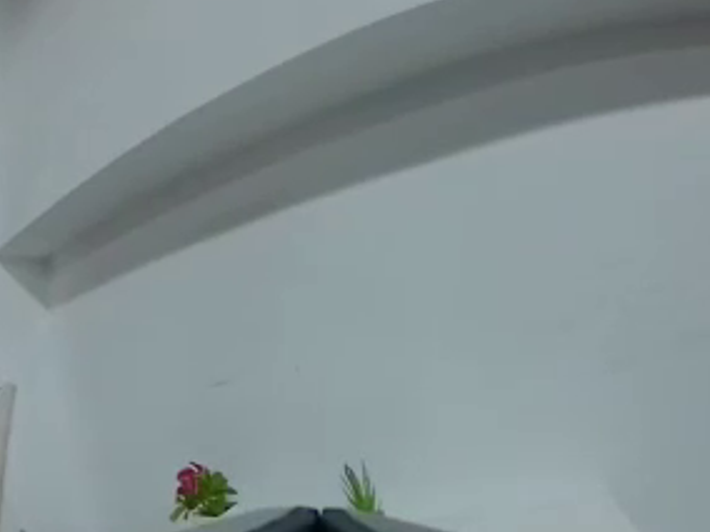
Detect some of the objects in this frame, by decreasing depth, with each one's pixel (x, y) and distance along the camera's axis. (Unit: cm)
1. green plant: [201, 490]; 59.1 cm
2. green plant: [358, 488]; 52.9 cm

